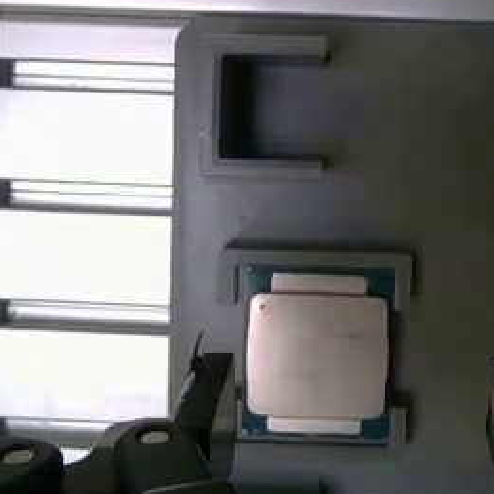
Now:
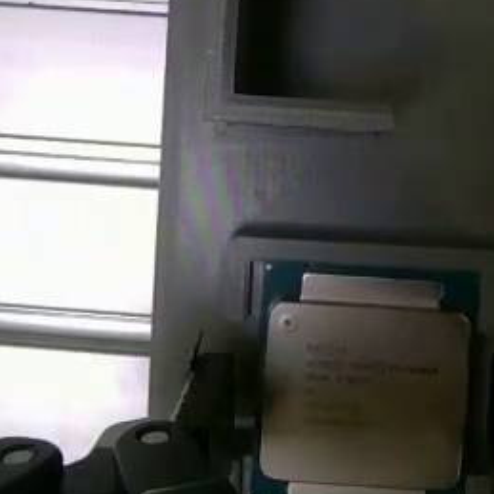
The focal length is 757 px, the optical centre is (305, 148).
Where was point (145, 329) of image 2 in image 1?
[165, 317]
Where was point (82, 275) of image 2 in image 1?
[118, 279]
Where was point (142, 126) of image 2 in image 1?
[155, 171]
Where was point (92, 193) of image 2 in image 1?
[123, 221]
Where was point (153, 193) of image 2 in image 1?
[166, 220]
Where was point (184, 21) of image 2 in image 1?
[183, 99]
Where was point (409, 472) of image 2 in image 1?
[349, 406]
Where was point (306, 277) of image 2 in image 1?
[274, 275]
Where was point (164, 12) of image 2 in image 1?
[171, 91]
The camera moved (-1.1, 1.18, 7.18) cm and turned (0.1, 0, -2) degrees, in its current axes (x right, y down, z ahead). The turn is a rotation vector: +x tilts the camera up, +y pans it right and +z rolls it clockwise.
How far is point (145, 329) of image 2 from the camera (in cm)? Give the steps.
Same point in image 1: (165, 317)
Lens distortion: small
Corrected for the turn = (165, 317) rotated by (-0.1, 0, 2) degrees = (159, 313)
Shift in y = 313 − 329 = -16 px
Pixels from centre = 313 − 148 = 165 px
Depth = (focal length × move down − pixels from centre × move ahead) ÷ shift = (757 × 1.18 − 165 × 7.18) ÷ (-16) = (893.26 − 1184.7) ÷ (-16) = -291.44 ÷ (-16) = 18.2 cm
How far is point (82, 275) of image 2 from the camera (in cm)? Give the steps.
Same point in image 1: (118, 279)
Lens distortion: small
Corrected for the turn = (118, 279) rotated by (-0.1, 0, 2) degrees = (113, 274)
Shift in x = 113 − 82 = 31 px
Pixels from centre = 113 − 305 = -192 px
Depth = (focal length × move right − pixels from centre × move ahead) ÷ shift = (757 × (-1.1) − (-192) × 7.18) ÷ 31 = (-832.7 − (-1378.56)) ÷ 31 = 545.86 ÷ 31 = 17.6 cm
